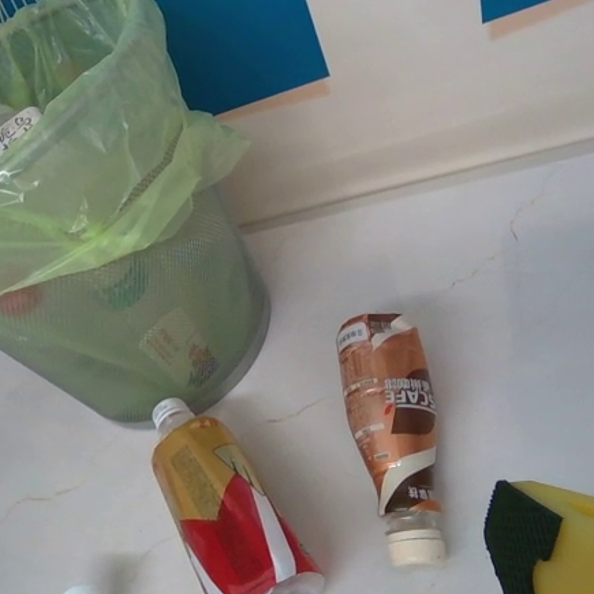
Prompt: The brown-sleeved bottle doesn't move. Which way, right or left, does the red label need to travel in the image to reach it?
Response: right

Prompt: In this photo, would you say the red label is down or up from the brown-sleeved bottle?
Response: down

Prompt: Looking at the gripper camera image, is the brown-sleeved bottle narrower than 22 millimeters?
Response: no

